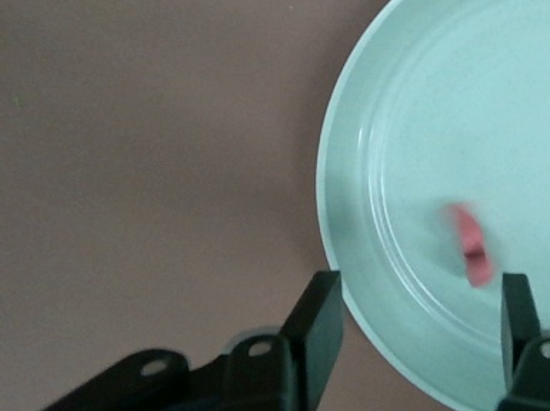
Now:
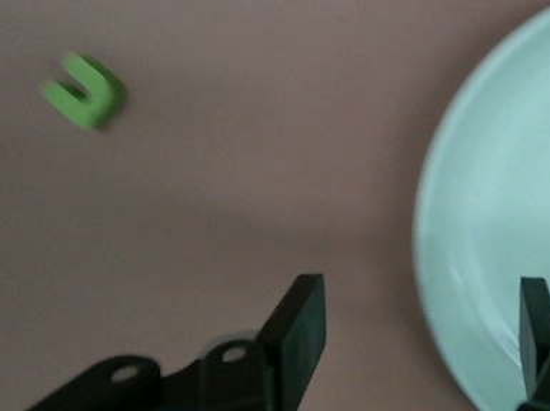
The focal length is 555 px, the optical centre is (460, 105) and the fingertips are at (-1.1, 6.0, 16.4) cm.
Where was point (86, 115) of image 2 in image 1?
out of view
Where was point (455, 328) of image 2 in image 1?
[351, 266]
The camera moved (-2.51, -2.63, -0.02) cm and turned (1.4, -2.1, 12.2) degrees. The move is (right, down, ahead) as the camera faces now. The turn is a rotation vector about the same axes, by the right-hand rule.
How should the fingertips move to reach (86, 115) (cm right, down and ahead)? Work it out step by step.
In image 1: out of view, so can't triangulate
Depth ≈ 22.5 cm
Right of the camera ≈ -15.4 cm
Down from the camera ≈ 0.4 cm
From the fingertips = (right, down, depth) − fingertips = (-15.4, 0.4, 22.5) − (-1.1, 6.0, 16.4) = (-14.3, -5.6, 6.1) cm
Would the fingertips close on that exact spot? no
